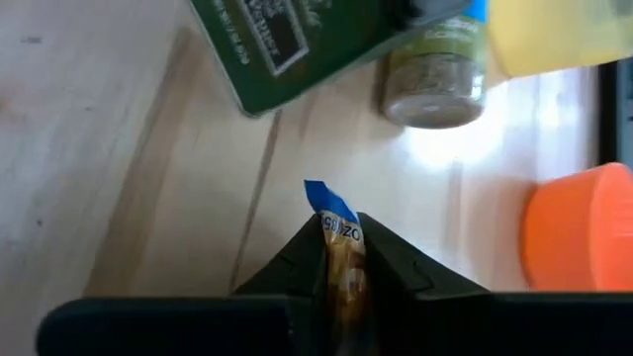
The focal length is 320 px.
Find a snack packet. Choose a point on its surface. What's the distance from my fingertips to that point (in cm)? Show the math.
Where the fingertips would meet: at (347, 231), depth ≈ 10.9 cm
Snack packet: at (339, 219), depth ≈ 9.0 cm
Forward = object depth - fingertip depth = 9.0 - 10.9 = -1.9 cm
Right of the fingertips ≈ -0.4 cm
Down from the fingertips ≈ -0.7 cm
Total distance = √(forward² + right² + down²) = √((-1.9)² + (-0.4)² + (-0.7)²) = 2.1 cm
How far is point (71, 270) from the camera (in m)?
0.093
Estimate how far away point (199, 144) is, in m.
0.115
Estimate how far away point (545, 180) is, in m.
0.267
